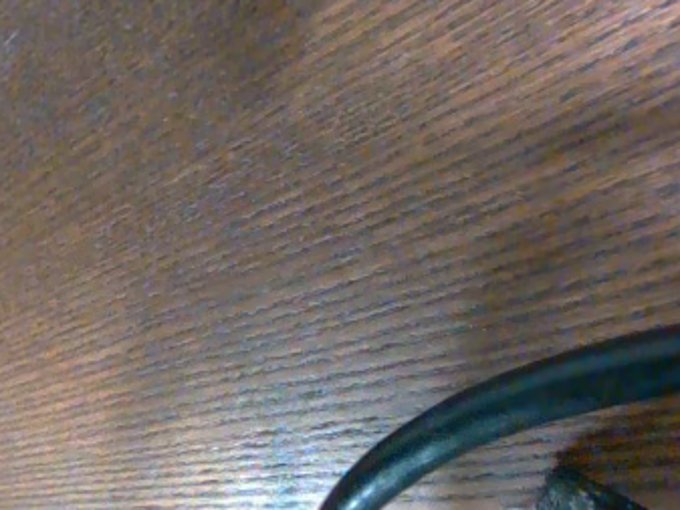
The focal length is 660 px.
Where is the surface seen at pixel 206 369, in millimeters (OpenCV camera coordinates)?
(-23, 20, 112)

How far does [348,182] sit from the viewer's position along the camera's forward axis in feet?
0.301

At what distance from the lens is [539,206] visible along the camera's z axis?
0.083 meters

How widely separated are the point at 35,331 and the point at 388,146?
86 mm

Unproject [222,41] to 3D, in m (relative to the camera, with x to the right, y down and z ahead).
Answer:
(-0.017, -0.030, 0.093)

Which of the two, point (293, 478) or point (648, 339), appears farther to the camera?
point (293, 478)

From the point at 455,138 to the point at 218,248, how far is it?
1.60 inches

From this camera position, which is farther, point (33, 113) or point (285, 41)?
point (33, 113)

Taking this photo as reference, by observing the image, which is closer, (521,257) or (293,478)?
(521,257)

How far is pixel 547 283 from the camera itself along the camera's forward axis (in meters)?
0.085

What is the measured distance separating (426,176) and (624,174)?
0.072ft

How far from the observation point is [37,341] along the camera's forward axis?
0.426 feet

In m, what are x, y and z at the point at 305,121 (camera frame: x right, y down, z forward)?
(-0.005, -0.018, 0.091)

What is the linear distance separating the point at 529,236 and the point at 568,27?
0.95 inches

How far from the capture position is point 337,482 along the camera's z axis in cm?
10.7

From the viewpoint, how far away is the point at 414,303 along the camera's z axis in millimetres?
93

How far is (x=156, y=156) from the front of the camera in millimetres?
103

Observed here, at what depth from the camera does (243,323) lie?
0.348ft

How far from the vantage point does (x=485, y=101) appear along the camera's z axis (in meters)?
0.082
